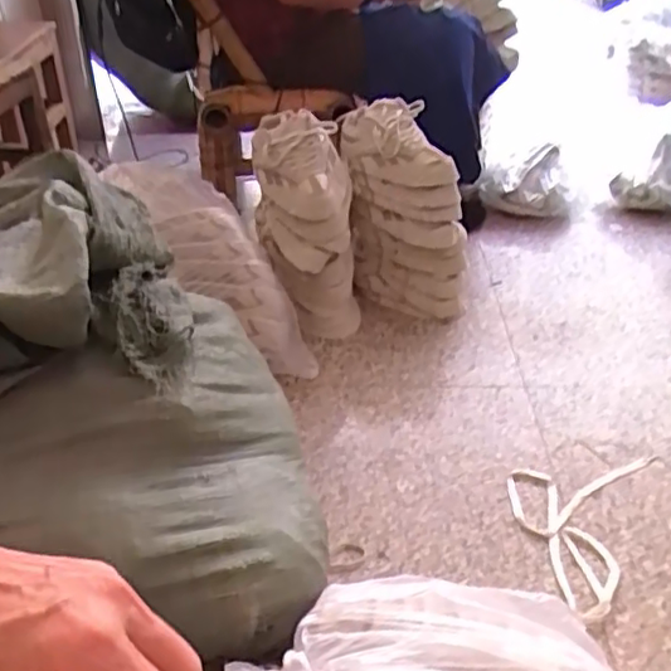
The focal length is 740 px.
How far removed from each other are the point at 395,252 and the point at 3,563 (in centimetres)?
115.8

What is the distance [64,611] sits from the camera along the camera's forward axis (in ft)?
0.948

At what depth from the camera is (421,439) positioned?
3.836 feet

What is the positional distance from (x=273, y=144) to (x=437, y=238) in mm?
342

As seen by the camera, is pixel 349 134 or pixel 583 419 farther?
pixel 349 134

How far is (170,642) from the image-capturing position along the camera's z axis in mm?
316

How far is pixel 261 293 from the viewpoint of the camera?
3.785 feet

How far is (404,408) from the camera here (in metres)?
1.238

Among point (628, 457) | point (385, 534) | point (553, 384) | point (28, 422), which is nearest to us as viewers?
point (28, 422)

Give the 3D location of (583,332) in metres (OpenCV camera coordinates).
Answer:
(0.463, -0.005, 1.401)

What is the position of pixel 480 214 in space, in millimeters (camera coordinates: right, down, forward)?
(358, -300, 1845)

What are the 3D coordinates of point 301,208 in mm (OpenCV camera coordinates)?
(-58, -215, 1251)

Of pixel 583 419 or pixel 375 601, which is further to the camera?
pixel 583 419

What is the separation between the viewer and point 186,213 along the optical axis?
1154mm

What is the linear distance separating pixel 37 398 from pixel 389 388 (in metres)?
0.673

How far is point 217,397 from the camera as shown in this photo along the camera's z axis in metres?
0.826

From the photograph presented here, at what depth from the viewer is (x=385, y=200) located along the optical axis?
4.425ft

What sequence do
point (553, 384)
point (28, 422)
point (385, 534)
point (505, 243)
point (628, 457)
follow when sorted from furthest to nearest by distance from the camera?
point (505, 243)
point (553, 384)
point (628, 457)
point (385, 534)
point (28, 422)

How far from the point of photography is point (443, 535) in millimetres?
1017

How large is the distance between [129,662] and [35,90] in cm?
111.3

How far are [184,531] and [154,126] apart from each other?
4.690ft

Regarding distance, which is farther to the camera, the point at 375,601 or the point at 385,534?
the point at 385,534

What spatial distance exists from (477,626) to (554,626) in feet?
0.354
